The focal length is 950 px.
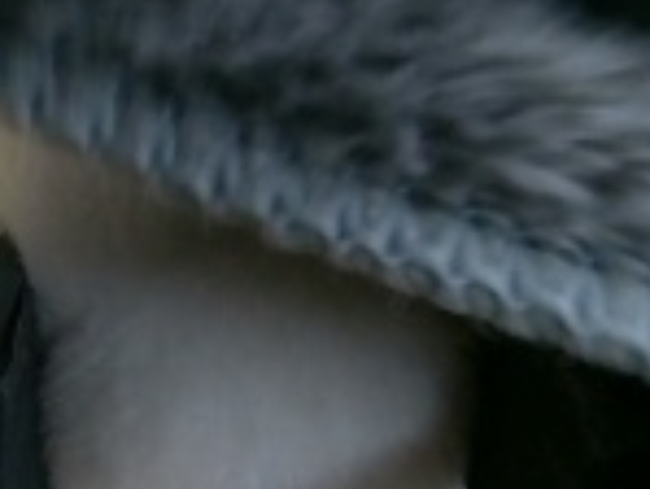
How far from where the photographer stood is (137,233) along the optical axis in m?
0.10

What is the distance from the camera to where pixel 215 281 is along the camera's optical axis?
0.353 feet

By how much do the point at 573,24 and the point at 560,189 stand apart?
0.47 inches

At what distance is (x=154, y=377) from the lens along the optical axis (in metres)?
0.09

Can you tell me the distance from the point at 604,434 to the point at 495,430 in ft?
0.05

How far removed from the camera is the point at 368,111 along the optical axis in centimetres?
7.3

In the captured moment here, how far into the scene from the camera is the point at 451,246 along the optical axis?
0.248 ft

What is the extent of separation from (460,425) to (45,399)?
0.04 meters

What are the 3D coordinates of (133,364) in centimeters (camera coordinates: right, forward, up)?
(-1.9, 9.2, -1.2)

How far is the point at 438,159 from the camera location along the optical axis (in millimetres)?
74

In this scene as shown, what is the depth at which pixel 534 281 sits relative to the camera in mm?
77

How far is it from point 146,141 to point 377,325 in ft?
0.10

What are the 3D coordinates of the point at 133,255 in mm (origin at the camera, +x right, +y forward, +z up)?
(-20, 96, -1)

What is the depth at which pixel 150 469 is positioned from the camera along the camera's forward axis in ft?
0.30

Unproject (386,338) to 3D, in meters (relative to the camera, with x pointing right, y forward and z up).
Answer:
(0.005, 0.093, -0.009)

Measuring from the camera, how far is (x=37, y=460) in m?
0.09
